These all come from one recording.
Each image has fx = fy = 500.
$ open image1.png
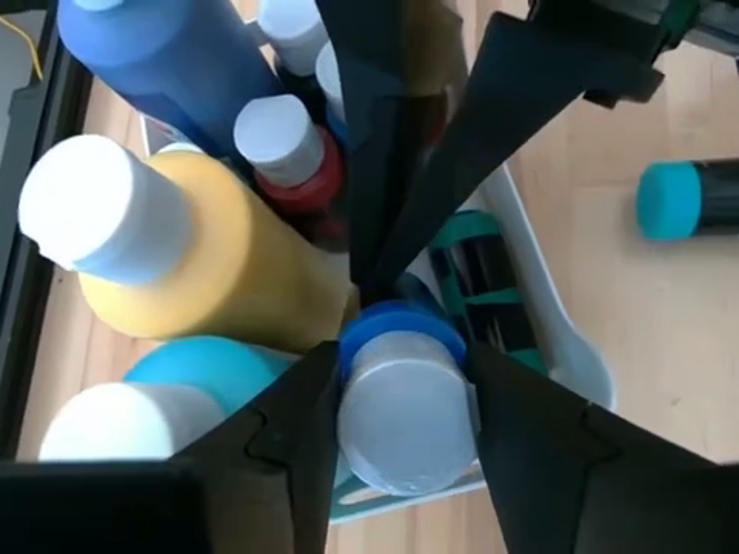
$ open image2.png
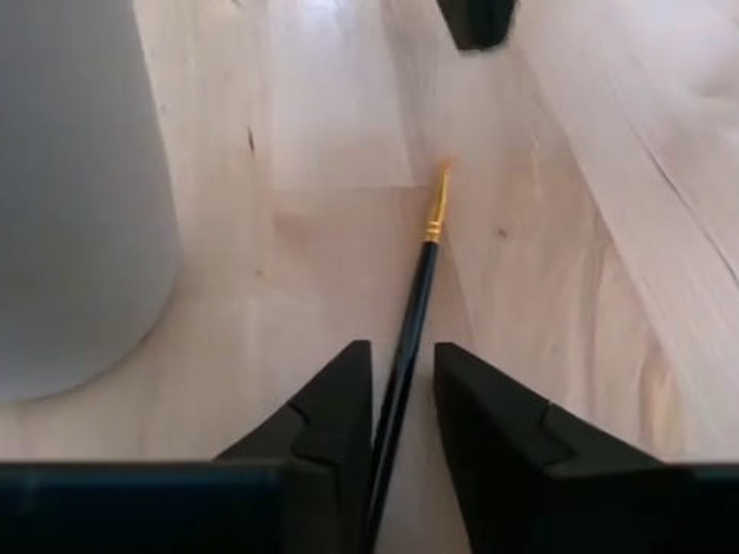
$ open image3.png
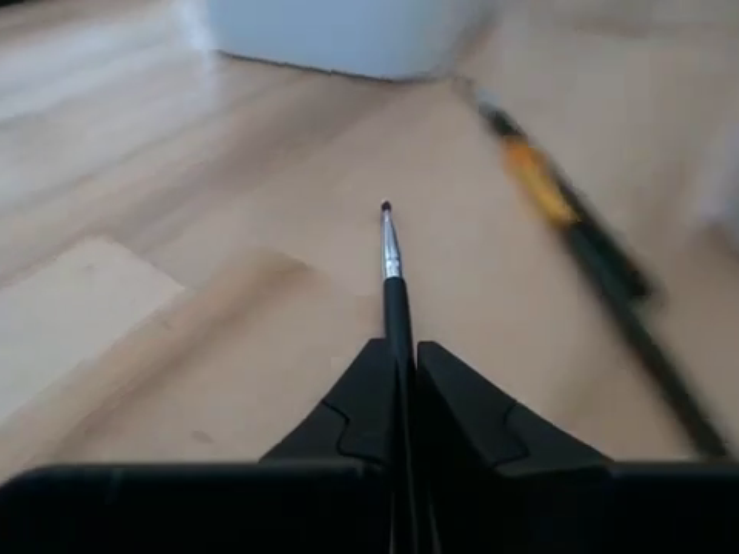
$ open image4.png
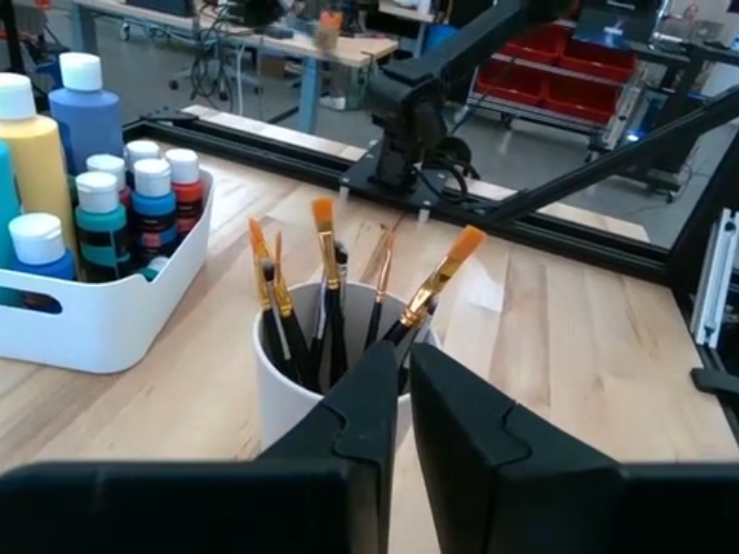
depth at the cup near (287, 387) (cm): 20
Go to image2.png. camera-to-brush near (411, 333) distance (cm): 12
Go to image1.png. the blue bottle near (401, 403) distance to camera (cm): 9
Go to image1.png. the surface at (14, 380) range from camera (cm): 27
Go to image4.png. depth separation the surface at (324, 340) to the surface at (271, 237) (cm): 27
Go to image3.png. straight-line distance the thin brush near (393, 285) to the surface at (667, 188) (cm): 10
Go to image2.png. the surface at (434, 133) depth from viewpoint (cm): 15
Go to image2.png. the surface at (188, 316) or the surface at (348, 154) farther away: surface at (348, 154)
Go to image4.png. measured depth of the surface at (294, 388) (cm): 20
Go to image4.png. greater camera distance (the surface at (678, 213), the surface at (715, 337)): surface at (678, 213)
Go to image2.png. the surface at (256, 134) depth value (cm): 15
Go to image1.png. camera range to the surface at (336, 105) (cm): 17
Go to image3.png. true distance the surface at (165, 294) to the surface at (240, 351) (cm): 3
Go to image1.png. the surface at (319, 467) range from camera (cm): 8
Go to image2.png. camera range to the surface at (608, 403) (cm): 11
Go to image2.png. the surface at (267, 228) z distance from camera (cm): 13
